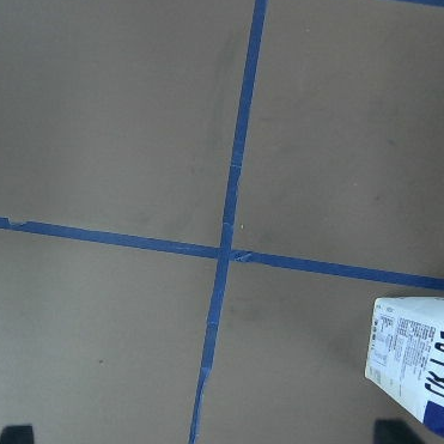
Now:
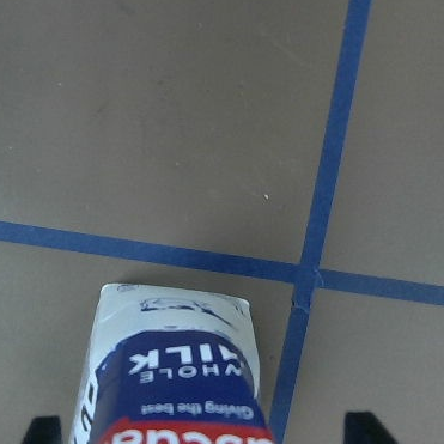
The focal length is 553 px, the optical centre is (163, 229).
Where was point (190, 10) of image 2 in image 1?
[428, 145]
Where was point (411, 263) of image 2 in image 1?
out of view
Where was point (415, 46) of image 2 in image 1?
out of view
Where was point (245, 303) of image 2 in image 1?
out of view
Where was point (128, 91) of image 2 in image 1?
[393, 188]
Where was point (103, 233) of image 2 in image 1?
[376, 268]
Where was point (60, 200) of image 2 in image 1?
[352, 249]
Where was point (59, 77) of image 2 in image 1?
[355, 180]
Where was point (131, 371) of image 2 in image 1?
out of view
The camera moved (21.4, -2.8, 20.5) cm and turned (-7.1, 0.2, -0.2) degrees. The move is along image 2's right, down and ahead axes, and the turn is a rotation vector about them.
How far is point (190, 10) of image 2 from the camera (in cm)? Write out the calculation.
Match in image 1: (428, 145)
Lens distortion: small
With the camera's turn undone = (428, 145) rotated by (7.1, -0.2, 0.2) degrees = (433, 74)
Disparity in x = 433 - 190 = 243 px
Pixels from centre = 433 - 163 = 270 px
Depth = (focal length * move right - pixels from centre * move ahead) / disparity = (553 * 21.4 - 270 * 20.5) / 243 = (11834.2 - 5535) / 243 = 6299.2 / 243 = 25.9 cm
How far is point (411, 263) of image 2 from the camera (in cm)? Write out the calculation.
Match in image 1: out of view, so can't triangulate
Depth by eye: about 27.7 cm
